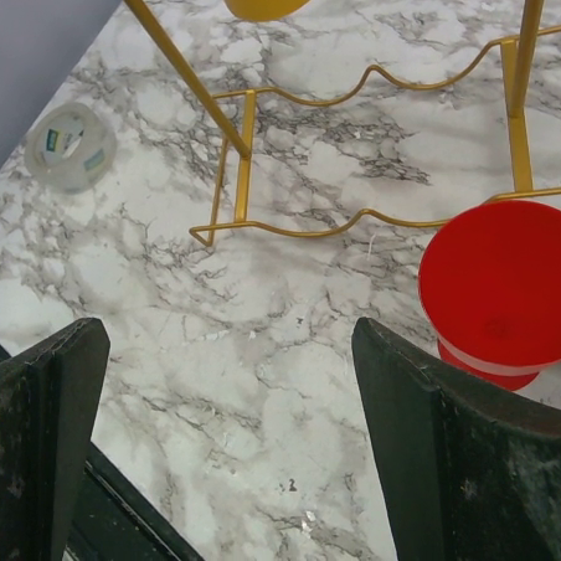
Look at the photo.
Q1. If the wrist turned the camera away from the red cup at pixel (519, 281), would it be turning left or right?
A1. left

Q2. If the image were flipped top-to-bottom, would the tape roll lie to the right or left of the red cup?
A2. left

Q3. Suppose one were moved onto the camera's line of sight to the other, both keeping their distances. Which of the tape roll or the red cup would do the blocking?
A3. the red cup

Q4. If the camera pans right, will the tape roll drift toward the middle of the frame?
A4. no

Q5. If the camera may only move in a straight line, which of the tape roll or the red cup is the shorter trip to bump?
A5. the red cup

